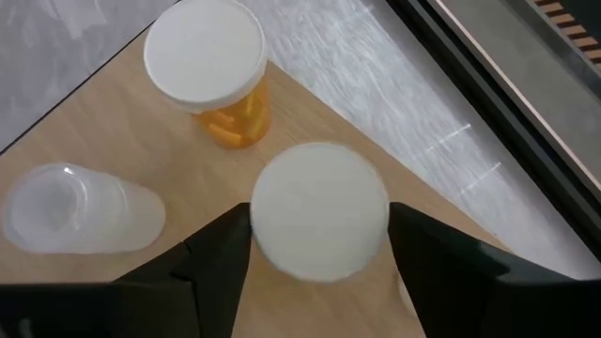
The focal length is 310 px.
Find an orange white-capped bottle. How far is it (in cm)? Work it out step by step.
Position in the image: (205, 48)
Edge pixels: (150, 77), (264, 71)
Apparent size = sqrt((264 - 150)^2 + (77 - 71)^2) = 114 px
True size ≈ 4.0 cm
Distance from the camera = focal length * true size / apparent size = 310 * 4.0 / 114 = 10.9 cm
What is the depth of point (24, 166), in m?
0.166
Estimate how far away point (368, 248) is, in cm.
9.2
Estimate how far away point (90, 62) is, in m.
0.234
